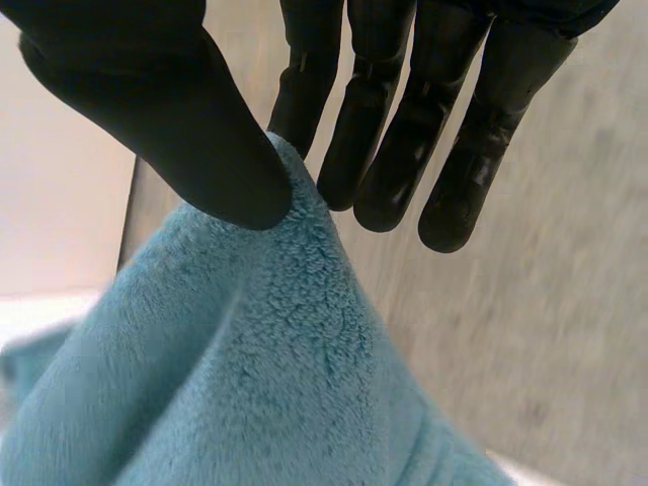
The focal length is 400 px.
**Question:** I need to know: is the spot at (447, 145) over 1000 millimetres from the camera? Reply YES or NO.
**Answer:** NO

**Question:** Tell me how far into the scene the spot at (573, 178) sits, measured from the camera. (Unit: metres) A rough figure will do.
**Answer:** 0.46 metres

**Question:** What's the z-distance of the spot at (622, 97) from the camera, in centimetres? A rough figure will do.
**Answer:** 44 centimetres

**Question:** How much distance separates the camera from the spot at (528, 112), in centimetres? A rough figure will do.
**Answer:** 48 centimetres

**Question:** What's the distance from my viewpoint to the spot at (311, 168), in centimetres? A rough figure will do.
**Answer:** 62 centimetres

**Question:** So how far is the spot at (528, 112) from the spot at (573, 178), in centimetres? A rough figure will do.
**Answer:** 10 centimetres

